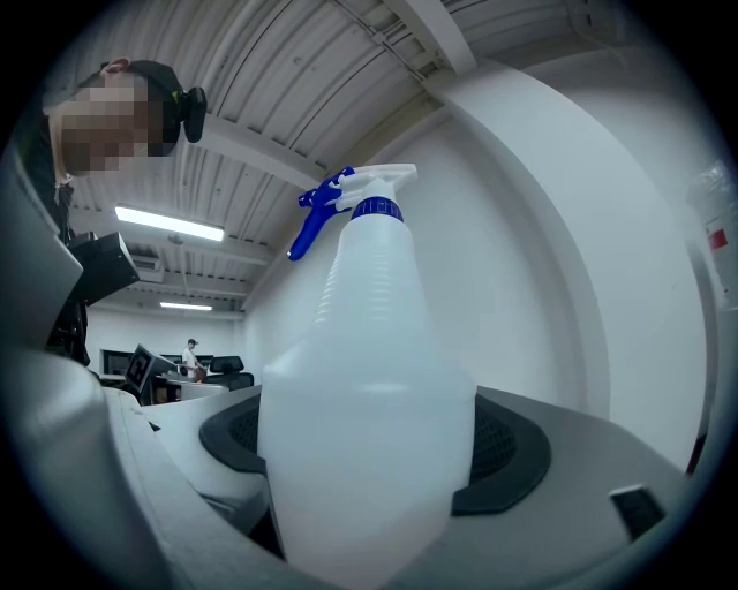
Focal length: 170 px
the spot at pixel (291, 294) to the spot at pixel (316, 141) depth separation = 108 cm
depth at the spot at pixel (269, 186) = 196 cm
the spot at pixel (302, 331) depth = 231 cm
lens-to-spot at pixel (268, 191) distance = 205 cm
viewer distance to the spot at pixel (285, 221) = 270 cm
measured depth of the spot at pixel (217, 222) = 222 cm
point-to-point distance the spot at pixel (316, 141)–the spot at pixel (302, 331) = 242 cm
